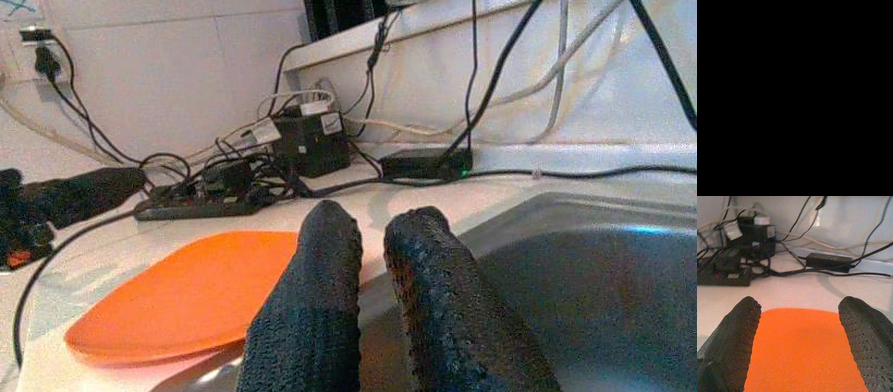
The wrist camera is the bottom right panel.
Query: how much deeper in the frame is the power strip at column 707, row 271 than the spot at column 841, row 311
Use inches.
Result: Roughly 11.2 in farther from the camera.
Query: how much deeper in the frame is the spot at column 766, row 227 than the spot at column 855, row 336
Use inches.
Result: Roughly 17.4 in farther from the camera.
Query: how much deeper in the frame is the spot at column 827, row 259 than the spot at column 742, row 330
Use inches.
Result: Roughly 16.7 in farther from the camera.
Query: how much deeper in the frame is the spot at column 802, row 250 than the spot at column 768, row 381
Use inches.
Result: Roughly 15.0 in farther from the camera.
